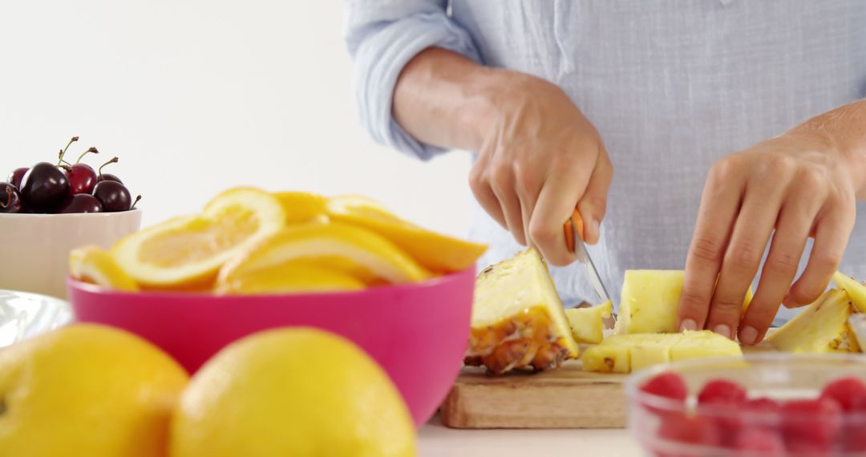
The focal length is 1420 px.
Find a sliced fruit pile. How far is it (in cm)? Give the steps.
Position in the image: (274, 247)
Opposite edges: (70, 257), (483, 247)
Span in the image = √((483 - 70)² + (257 - 247)²) = 413 px
Actual span ≈ 18.5 cm
Distance = focal length · actual span / span in the image = 1420 · 18.5 / 413 = 63.6 cm
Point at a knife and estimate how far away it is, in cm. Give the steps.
Position in the image: (585, 259)
Opposite edges: (569, 217), (613, 327)
Span in the image = √((613 - 569)² + (327 - 217)²) = 118 px
Actual span ≈ 8.9 cm
Distance = focal length · actual span / span in the image = 1420 · 8.9 / 118 = 107.1 cm
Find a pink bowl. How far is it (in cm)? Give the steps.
Position in the image: (359, 317)
Opposite edges: (72, 306), (467, 337)
Span in the image = √((467 - 72)² + (337 - 306)²) = 396 px
Actual span ≈ 17.3 cm
Distance = focal length · actual span / span in the image = 1420 · 17.3 / 396 = 62.0 cm
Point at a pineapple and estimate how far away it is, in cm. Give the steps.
Position in the image: (656, 350)
Opposite edges: (581, 357), (738, 345)
Span in the image = √((738 - 581)² + (357 - 345)²) = 157 px
Actual span ≈ 9.2 cm
Distance = focal length · actual span / span in the image = 1420 · 9.2 / 157 = 83.2 cm
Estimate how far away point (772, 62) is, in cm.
125.9
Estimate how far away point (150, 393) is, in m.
0.563
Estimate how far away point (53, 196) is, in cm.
91.7
